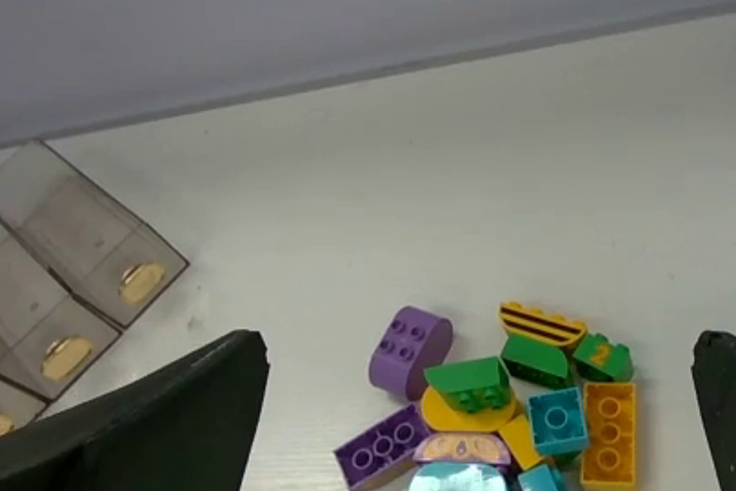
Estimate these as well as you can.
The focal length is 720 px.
Give the along-axis distance from the fingertip plane to the purple rectangular plastic brick seen at [415, 344]. Use a full sentence.
Answer: The remaining forward travel before the fingers are even with the purple rectangular plastic brick seen at [415, 344] is 18.5 cm.
What is the forward (approach-axis) distance from the jaw tips to the teal square plastic brick seen at [556, 411]? Use a full sentence.
Answer: For the fingertips to be even with the teal square plastic brick seen at [556, 411], the arm must advance 12.0 cm.
Horizontal alignment with the teal square plastic brick seen at [556, 411] requires moving which way, left or right? Use a full sentence.
Answer: With the gripper as reference, the teal square plastic brick seen at [556, 411] sits to the right.
